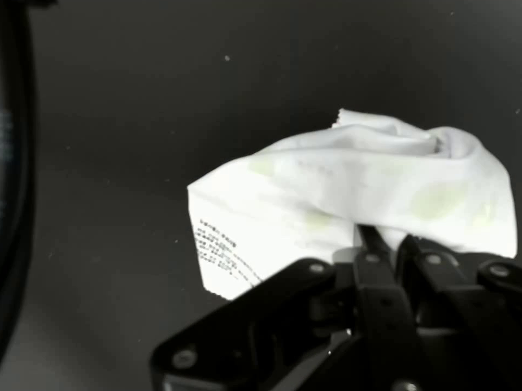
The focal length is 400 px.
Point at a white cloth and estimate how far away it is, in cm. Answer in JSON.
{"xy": [378, 172], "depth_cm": 15.6}
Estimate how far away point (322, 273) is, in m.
0.118
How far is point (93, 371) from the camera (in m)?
0.307
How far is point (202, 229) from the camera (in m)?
0.189
